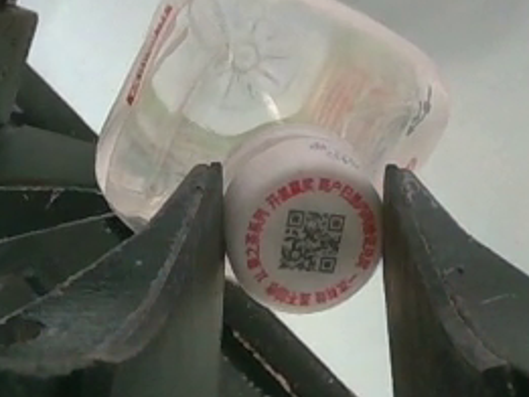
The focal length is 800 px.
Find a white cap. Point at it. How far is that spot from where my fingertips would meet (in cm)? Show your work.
Where the fingertips would meet: at (306, 183), depth ≈ 14.9 cm
White cap: at (300, 201), depth ≈ 13.8 cm
Ahead = object depth - fingertip depth = 13.8 - 14.9 = -1.1 cm
Right of the fingertips ≈ -0.1 cm
Down from the fingertips ≈ 0.2 cm
Total distance = sqrt(ahead^2 + right^2 + down^2) = sqrt((-1.1)^2 + (-0.1)^2 + 0.2^2) = 1.1 cm
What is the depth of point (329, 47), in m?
0.191
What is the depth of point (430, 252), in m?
0.101
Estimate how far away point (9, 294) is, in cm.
47.2
